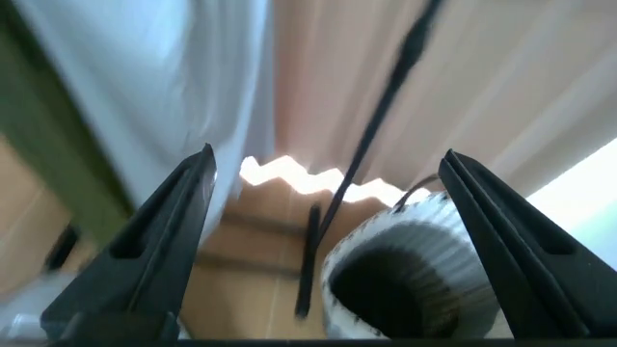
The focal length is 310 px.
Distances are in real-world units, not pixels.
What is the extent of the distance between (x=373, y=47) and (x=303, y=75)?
206mm

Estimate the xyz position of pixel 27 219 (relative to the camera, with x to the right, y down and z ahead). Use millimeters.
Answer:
(-820, 137, 914)

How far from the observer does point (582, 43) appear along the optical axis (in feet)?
2.192

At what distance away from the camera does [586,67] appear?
699 mm

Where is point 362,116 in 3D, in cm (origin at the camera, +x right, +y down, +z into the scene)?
(17.4, -17.7, 97.8)

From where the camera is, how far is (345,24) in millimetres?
753

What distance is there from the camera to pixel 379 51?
80.7 cm

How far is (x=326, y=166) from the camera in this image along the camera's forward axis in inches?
47.76

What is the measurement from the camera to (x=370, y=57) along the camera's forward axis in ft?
2.693

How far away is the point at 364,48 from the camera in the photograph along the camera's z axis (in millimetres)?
800

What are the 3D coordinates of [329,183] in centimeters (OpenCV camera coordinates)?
(8.7, 4.0, 117.9)

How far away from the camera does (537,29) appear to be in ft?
2.229

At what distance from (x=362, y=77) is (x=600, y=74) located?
0.536 m

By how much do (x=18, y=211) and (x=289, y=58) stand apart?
902mm

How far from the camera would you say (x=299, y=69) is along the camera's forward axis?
0.872 metres

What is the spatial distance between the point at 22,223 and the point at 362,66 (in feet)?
3.521
